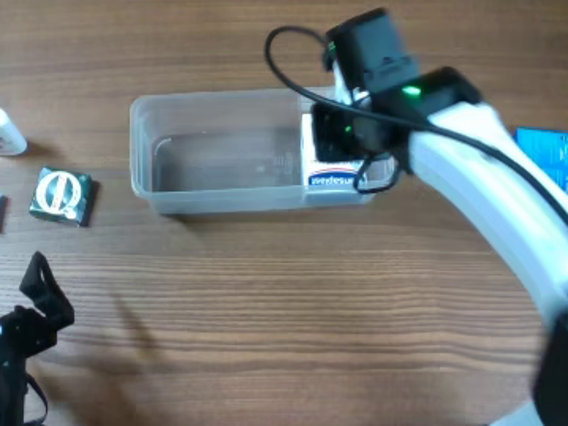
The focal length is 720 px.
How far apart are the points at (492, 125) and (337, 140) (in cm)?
22.7
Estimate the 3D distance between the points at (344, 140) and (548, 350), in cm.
33.9
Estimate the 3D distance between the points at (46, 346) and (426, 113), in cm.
43.9
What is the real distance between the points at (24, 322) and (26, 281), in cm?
4.2
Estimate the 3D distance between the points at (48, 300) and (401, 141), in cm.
37.6
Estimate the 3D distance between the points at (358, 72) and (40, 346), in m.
0.414
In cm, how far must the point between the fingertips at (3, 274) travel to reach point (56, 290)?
7.4
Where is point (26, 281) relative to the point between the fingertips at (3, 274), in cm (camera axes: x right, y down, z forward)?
4.5, -0.1, -7.2
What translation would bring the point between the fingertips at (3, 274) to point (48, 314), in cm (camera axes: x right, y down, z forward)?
6.5, 3.4, -6.0
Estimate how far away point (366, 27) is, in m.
0.628
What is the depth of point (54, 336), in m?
0.733
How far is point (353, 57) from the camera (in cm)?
65.2
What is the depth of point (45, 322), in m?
0.740
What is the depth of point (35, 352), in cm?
74.0
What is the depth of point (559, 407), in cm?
47.2
